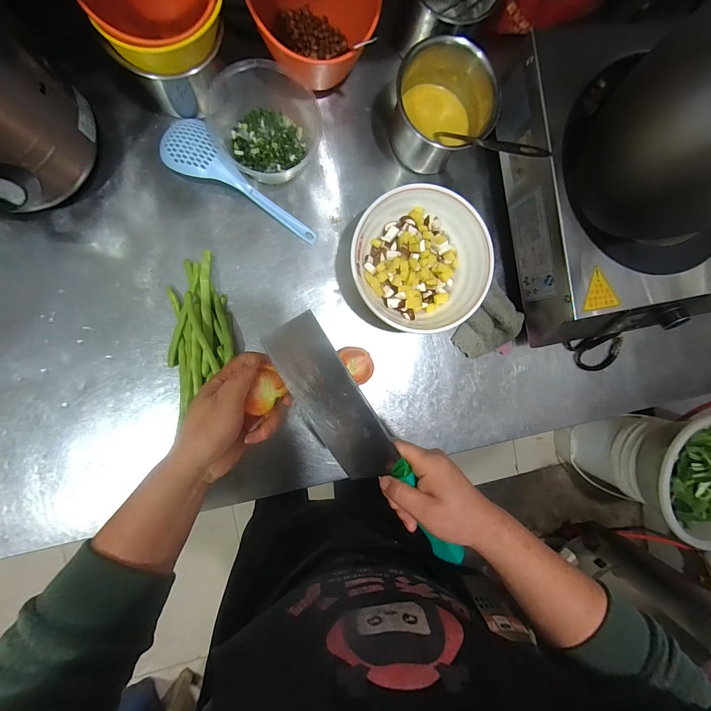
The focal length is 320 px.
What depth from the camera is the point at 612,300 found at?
1.372ft

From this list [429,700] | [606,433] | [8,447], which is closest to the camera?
[429,700]

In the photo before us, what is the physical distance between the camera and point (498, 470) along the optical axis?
134.9 cm

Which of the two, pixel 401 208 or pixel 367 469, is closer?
pixel 367 469

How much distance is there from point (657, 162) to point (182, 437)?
0.614 m

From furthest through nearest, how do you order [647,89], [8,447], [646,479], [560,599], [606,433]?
[606,433] → [646,479] → [8,447] → [647,89] → [560,599]

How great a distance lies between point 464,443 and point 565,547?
1.187 metres

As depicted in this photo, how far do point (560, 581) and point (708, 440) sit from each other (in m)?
1.133

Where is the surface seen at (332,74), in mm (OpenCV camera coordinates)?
(-32, -394, 452)

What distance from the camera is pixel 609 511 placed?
5.172ft

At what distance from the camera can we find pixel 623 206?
0.423m

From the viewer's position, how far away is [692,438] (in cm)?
100.1

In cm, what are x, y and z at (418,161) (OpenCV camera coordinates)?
(9.7, -30.0, 49.9)

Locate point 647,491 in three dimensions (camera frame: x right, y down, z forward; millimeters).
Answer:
(952, 444, 1050)

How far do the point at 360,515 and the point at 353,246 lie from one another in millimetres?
439

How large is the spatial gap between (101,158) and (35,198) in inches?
4.41

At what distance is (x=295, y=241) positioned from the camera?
0.478 metres

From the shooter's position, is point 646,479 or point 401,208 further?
point 646,479

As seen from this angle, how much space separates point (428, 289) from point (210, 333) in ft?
1.033

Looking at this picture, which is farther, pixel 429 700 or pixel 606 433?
pixel 606 433

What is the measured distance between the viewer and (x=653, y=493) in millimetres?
1013

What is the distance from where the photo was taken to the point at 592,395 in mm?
579

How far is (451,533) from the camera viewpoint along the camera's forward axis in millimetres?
302
